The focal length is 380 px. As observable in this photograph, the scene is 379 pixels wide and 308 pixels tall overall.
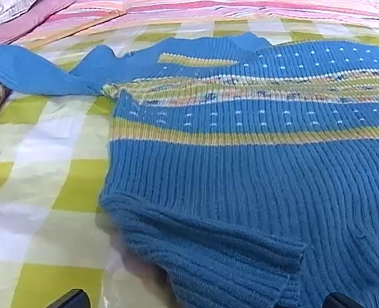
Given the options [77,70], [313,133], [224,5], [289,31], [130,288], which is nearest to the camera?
[130,288]

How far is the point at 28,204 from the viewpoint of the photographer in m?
0.27

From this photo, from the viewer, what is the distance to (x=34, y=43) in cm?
63.6

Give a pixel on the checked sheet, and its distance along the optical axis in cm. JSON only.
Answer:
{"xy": [39, 177], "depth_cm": 29.2}

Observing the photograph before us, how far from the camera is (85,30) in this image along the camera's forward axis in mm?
693

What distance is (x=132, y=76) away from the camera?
40.2 cm

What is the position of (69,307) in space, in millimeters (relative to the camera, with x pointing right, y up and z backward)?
(-42, -51, -118)

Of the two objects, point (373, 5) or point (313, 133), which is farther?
point (373, 5)

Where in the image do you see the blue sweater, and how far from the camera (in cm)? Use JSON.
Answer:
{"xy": [280, 177], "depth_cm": 26.7}

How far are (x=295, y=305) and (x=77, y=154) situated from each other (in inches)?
8.53

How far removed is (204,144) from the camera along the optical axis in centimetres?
31.0

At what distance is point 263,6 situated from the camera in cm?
73.9

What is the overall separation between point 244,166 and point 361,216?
0.09 m

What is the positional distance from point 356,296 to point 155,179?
16.0 centimetres

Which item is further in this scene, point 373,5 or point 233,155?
point 373,5

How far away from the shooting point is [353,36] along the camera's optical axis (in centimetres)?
55.0

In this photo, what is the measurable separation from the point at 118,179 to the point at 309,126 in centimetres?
17.3

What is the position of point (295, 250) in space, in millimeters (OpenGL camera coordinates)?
(55, -49, -186)

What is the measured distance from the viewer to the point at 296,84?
0.38 m
